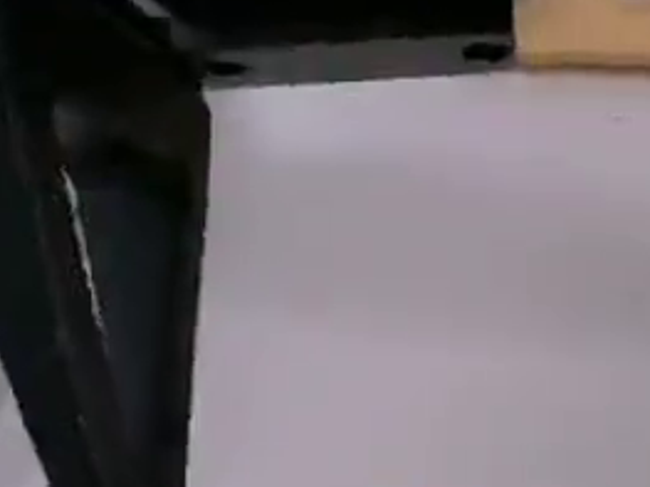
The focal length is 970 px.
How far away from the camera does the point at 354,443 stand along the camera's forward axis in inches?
14.44

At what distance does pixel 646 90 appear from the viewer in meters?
0.450

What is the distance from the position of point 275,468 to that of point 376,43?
0.257 meters

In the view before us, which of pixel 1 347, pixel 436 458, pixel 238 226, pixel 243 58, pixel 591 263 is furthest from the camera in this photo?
pixel 238 226

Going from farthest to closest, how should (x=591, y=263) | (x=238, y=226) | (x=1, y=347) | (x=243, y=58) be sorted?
(x=238, y=226) > (x=591, y=263) > (x=243, y=58) > (x=1, y=347)

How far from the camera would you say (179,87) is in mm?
153

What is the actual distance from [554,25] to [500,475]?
0.249 m

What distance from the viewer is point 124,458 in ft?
0.386

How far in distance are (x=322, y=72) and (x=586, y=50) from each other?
34.3 cm

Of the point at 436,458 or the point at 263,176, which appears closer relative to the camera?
the point at 436,458

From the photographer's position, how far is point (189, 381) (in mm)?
139

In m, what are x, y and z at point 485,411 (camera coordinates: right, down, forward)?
(0.060, 0.063, 0.358)

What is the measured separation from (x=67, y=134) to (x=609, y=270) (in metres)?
0.299

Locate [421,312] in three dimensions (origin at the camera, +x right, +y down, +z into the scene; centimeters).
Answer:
(4.0, 2.9, 39.9)

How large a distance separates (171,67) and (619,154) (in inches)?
12.51

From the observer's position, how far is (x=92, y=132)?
12.6 centimetres

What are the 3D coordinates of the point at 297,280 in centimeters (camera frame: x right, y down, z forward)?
(-1.1, 1.7, 43.2)

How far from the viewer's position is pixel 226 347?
1.369 ft

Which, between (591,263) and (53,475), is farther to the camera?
(591,263)

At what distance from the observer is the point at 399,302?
1.333ft

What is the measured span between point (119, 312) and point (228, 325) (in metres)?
0.289

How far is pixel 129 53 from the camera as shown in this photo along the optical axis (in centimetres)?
13.6
